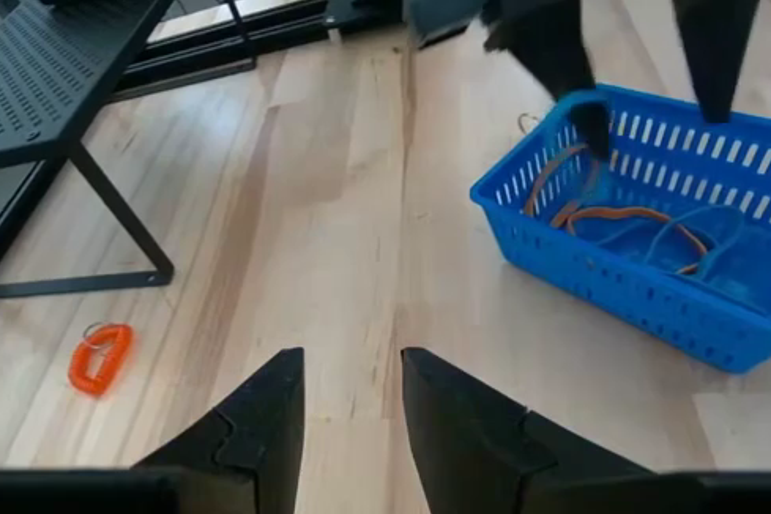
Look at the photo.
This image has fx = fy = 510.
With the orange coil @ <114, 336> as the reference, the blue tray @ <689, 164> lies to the right in the picture.
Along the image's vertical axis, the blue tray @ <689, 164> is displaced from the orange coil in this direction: up.
